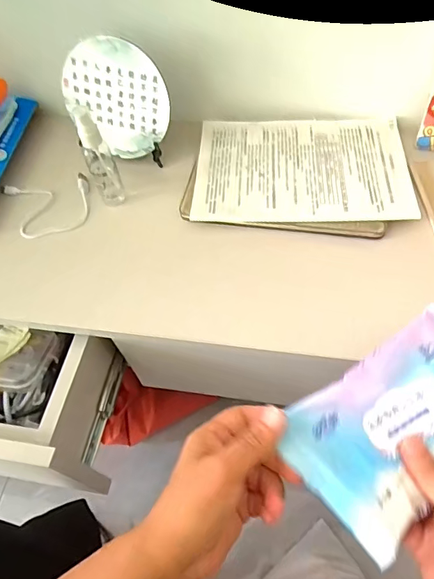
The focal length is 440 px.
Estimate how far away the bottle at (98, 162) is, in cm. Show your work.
Endpoints: (74, 108), (120, 204)
Physical span ~ 12.3 cm
Apparent span = sqrt((120 - 74)**2 + (204 - 108)**2) = 106 px
Distance from the camera = focal length * physical span / apparent span = 440 * 12.3 / 106 = 51.1 cm
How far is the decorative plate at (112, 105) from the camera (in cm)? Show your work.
Endpoints: (117, 36), (118, 157)
Physical span ~ 14.9 cm
Apparent span = sqrt((118 - 117)**2 + (157 - 36)**2) = 121 px
Distance from the camera = focal length * physical span / apparent span = 440 * 14.9 / 121 = 54.2 cm
